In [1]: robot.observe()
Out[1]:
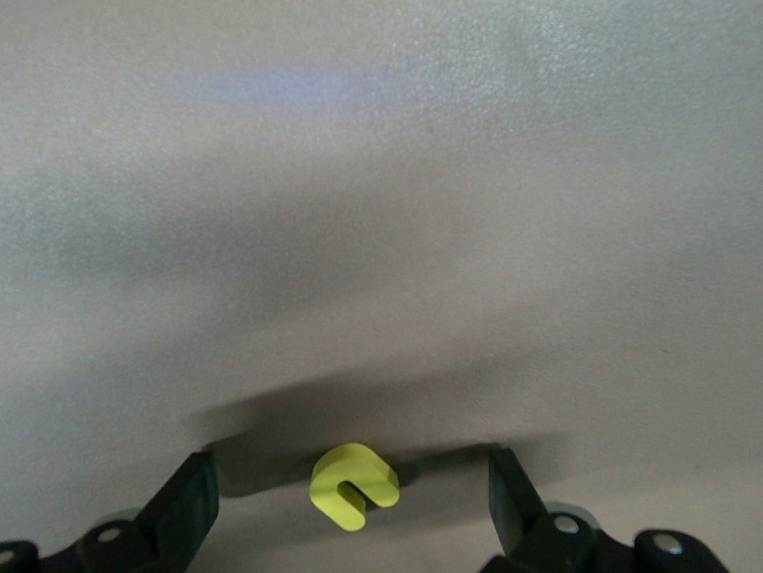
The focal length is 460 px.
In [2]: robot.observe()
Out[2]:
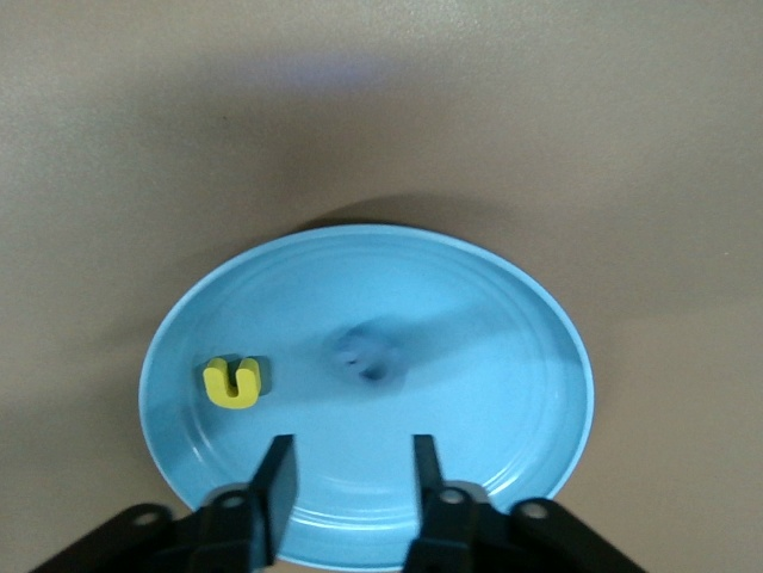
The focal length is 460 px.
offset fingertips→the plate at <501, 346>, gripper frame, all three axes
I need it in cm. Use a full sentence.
The hand-frame displacement from the fingertips to the plate at <501, 346> is 6.4 centimetres right, 2.8 centimetres up and 4.7 centimetres forward.
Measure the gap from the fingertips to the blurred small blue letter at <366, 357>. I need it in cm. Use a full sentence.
The gap between the jaw tips and the blurred small blue letter at <366, 357> is about 5.4 centimetres.
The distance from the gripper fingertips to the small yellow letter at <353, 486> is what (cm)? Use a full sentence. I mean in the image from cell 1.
From the fingertips, the distance to the small yellow letter at <353, 486> comes to 1.5 centimetres.
